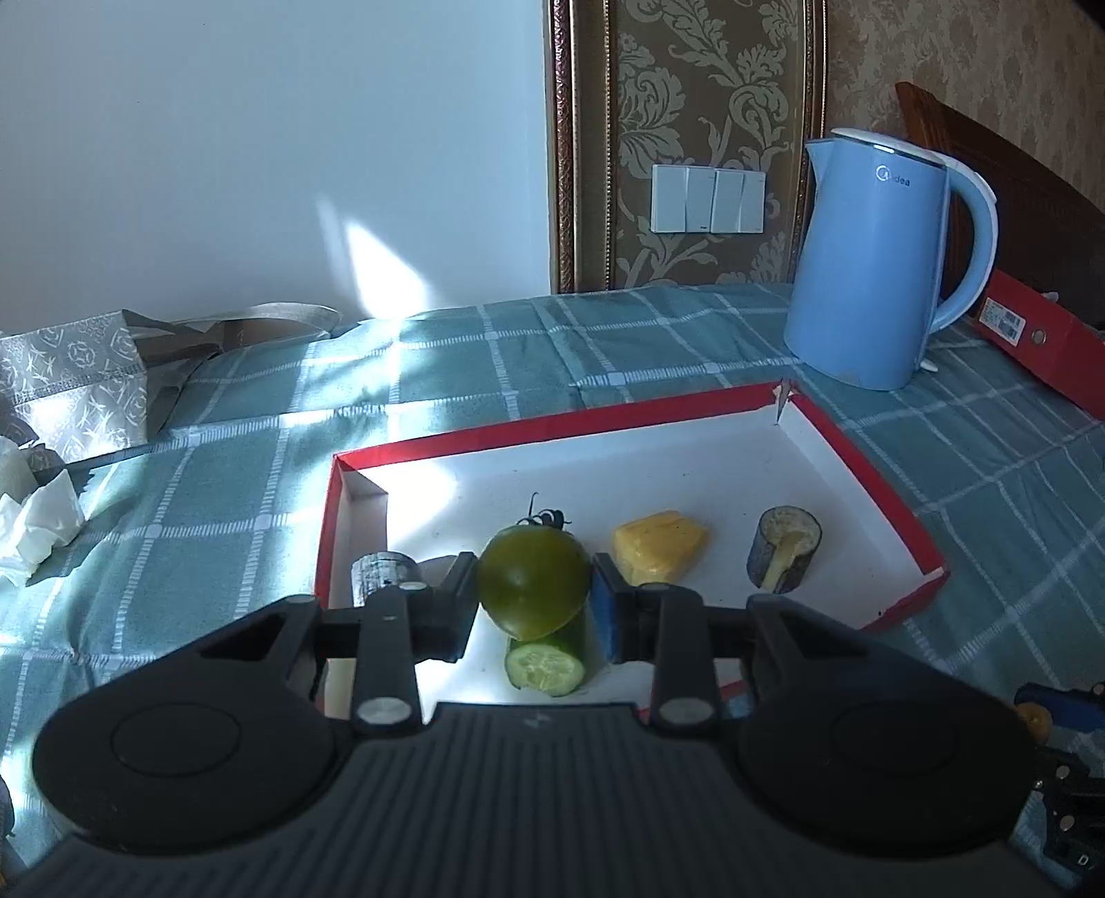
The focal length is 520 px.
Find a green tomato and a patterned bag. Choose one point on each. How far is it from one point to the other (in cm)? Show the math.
Green tomato: at (535, 572), depth ≈ 13.3 cm
Patterned bag: at (132, 356), depth ≈ 33.0 cm
Gap in the image plane ≈ 35.4 cm
Depth gap = 33.0 - 13.3 = 19.7 cm
Total distance = sqrt(gap in the image plane^2 + depth gap^2) = sqrt(35.4^2 + 19.7^2) = 40.5 cm
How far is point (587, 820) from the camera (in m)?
0.043
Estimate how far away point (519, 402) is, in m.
0.392
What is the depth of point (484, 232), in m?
0.627
